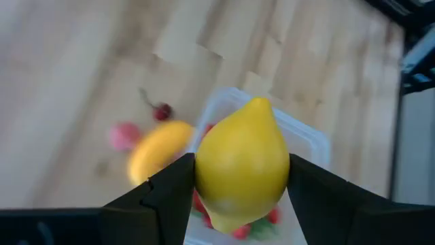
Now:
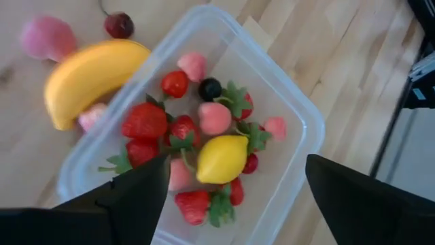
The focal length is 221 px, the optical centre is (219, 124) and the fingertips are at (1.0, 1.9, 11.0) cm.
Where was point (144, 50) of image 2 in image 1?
[187, 125]
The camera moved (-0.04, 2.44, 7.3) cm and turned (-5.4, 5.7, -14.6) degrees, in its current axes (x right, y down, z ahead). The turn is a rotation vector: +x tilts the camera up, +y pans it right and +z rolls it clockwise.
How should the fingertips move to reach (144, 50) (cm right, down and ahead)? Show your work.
In image 1: (187, 125)
Lens distortion: small
Corrected for the turn = (187, 125) rotated by (5.4, -5.7, 14.6) degrees = (168, 93)
Parallax in y = 93 - 50 = 43 px
Pixels from centre = 93 - 124 = -31 px
Depth = (focal length * move down - pixels from centre * move ahead) / parallax = (221 * 2.44 - (-31) * 7.3) / 43 = (539.24 - (-226.3)) / 43 = 765.54 / 43 = 17.8 cm
Right of the camera ≈ -6.1 cm
Down from the camera ≈ -6.1 cm
Offset = (right, down, depth) - fingertips = (-6.1, -6.1, 17.8) - (1.0, 1.9, 11.0) = (-7.1, -8.0, 6.8) cm
Between the fingers? no
